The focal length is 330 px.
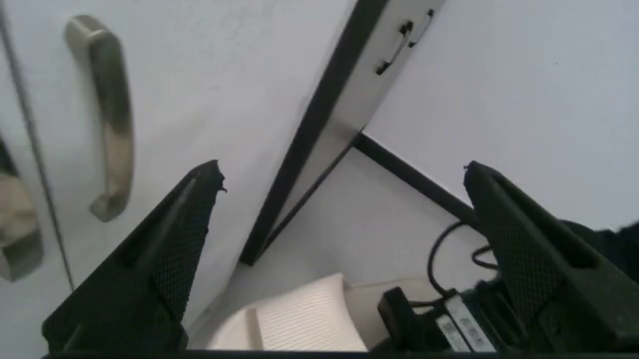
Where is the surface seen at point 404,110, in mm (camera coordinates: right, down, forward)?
(342, -287, 1246)

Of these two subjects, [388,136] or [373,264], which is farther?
[388,136]

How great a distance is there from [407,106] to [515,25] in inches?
16.49

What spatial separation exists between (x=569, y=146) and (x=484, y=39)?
1.559ft

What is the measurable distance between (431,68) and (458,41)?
4.73 inches

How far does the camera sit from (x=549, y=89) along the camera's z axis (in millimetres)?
1046

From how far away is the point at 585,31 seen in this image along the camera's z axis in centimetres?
94.0

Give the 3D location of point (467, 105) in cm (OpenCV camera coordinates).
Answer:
(55.3, -29.0, 117.1)

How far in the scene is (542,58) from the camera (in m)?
1.012

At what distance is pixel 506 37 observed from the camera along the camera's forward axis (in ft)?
3.360

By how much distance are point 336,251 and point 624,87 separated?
1.005 metres

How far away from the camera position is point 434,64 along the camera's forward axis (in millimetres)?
1148

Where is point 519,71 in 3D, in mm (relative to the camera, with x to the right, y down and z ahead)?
(674, -376, 1055)

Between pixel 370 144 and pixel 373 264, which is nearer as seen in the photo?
pixel 373 264

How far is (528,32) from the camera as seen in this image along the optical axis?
99.5 centimetres

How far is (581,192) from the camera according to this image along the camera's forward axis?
115.7 centimetres

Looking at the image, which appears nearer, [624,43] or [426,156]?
[624,43]

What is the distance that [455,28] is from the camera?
1068mm

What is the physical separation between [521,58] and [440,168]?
0.459m

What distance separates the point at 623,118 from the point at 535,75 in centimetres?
29.5

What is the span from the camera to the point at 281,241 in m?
0.868
